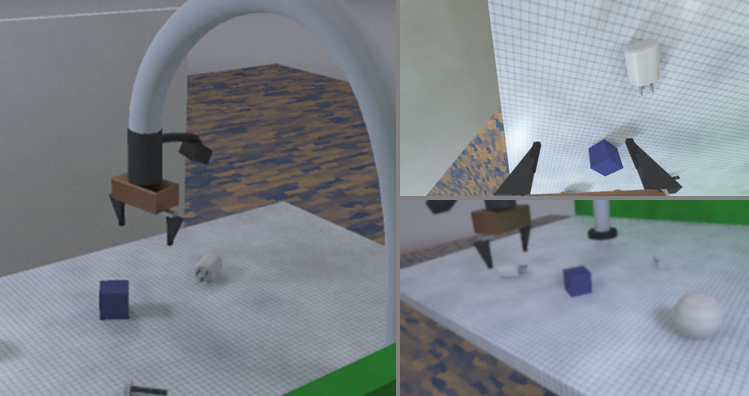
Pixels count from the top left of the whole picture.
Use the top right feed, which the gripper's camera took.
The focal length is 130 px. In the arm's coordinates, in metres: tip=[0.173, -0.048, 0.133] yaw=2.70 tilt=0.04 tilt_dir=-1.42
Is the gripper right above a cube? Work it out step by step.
Cube: pixel (604, 158)
Where the gripper would land: (580, 104)
Gap right in the image ≈ 0.038 m
Gap up in the image ≈ -0.084 m
Image right, in the arm's axes = (cos(yaw), sin(yaw)) = (cos(2.70), sin(2.70)) = (-0.904, 0.427)
Image up, in the arm's axes = (-sin(yaw), cos(yaw)) = (-0.427, -0.904)
Move = gap right × image right + gap up × image up = 0.038 × (-0.904, 0.427) + (-0.084) × (-0.427, -0.904) = (0.002, 0.092) m
Target = tip + move = (0.173, -0.048) + (0.002, 0.092) = (0.175, 0.044) m
Distance to move = √(0.002² + 0.092²) = 0.092 m
Lined up (within 0.02 m)? 0.092 ≥ 0.02, so no
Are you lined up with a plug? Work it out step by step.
Plug: pixel (643, 63)
Where the gripper would land: (580, 104)
Gap right in the image ≈ 0.061 m
Gap up in the image ≈ 0.069 m
Image right, in the arm's axes = (cos(yaw), sin(yaw)) = (cos(2.70), sin(2.70)) = (-0.904, 0.427)
Image up, in the arm's axes = (-sin(yaw), cos(yaw)) = (-0.427, -0.904)
Move = gap right × image right + gap up × image up = 0.061 × (-0.904, 0.427) + 0.069 × (-0.427, -0.904) = (-0.085, -0.036) m
Target = tip + move = (0.173, -0.048) + (-0.085, -0.036) = (0.088, -0.084) m
Distance to move = √((-0.085)² + (-0.036)²) = 0.092 m
Lined up (within 0.02 m)? 0.092 ≥ 0.02, so no
